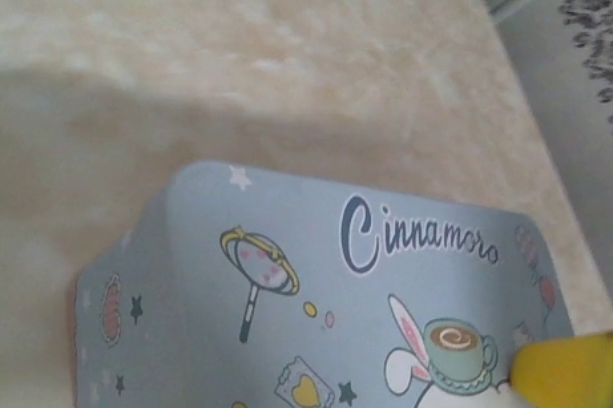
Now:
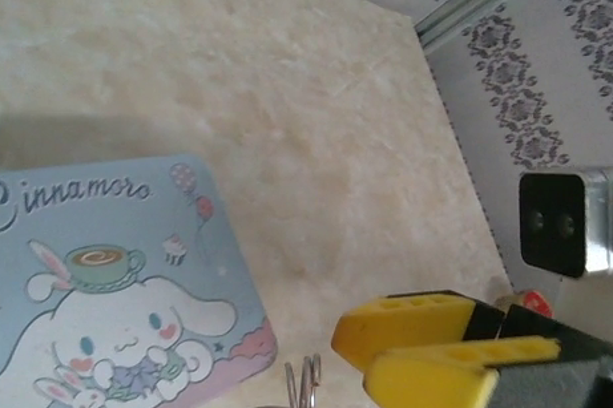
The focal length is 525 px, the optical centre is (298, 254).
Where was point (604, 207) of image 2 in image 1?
out of view
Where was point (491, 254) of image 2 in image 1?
out of view
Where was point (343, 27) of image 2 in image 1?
out of view
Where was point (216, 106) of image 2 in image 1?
[84, 201]
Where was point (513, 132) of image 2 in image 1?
out of view
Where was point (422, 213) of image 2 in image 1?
hidden
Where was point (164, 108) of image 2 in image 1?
out of view
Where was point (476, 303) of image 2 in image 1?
moved
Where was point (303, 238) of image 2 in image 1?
out of view
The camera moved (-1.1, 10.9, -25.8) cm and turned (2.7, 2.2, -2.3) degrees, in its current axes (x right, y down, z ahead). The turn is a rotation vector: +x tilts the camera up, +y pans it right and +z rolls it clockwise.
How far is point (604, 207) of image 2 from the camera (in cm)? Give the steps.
Same point in image 1: out of view, so can't triangulate
Estimated depth: about 18.8 cm
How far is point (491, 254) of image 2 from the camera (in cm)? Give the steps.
Same point in image 1: out of view, so can't triangulate
Estimated depth: about 69.1 cm
